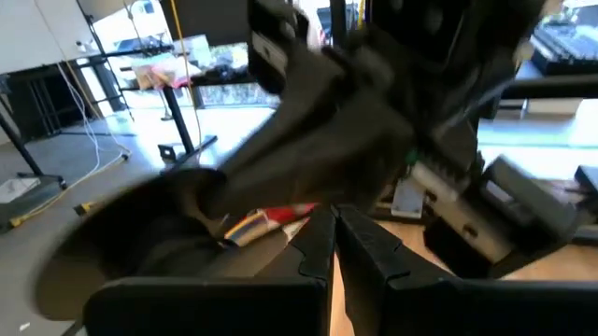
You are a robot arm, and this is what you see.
Query: Compute the depth of the point at (99, 36) in camera coordinates. Report lengths in m.
Result: Approx. 3.68 metres
Query: Tell me how far into the scene the point at (500, 138) sits, measured from the camera. Report lengths in m.
Result: Approx. 2.26 metres
Query: What's the distance from my viewpoint to the point at (35, 204) in m?
Result: Approx. 2.54 metres
Query: Please report the distance between the lens and the point at (561, 151). Report lengths in m.
Result: Approx. 1.99 metres
Query: Can you tell how far the point at (553, 27) is from the camera in m?
Result: Approx. 0.93 metres
